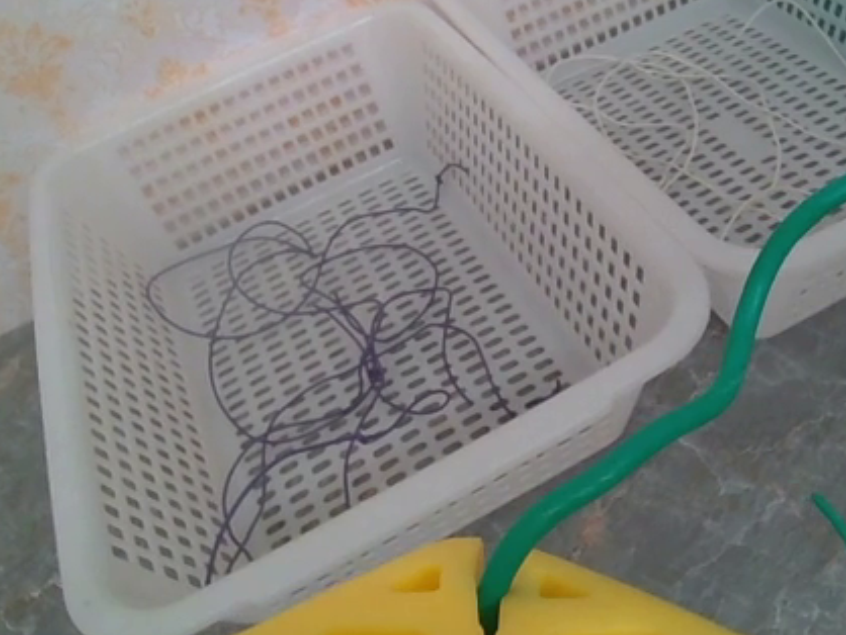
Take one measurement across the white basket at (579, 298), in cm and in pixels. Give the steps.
Actual size: about 26.0 cm
Edge pixels: (47, 443), (601, 179)
Size in pixels = sqrt((601 - 47)^2 + (443 - 179)^2) = 614 px
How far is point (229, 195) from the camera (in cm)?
53.4
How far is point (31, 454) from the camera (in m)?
0.467
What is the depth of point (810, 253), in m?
0.305
